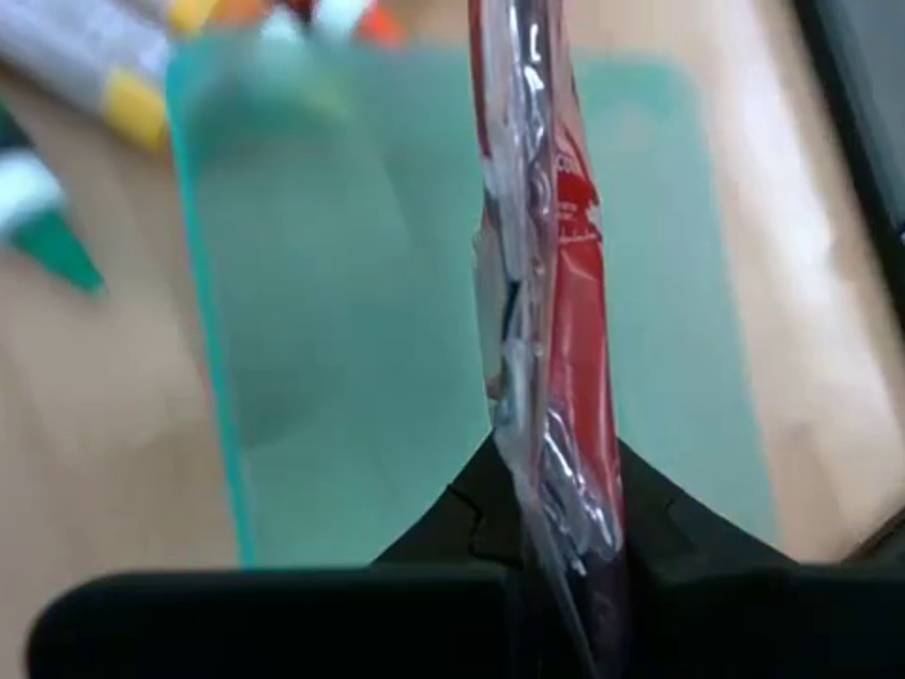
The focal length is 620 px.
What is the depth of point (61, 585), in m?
0.188
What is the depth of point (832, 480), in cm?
34.5
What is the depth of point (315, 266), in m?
0.228
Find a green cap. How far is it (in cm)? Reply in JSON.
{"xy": [42, 238], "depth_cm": 17.8}
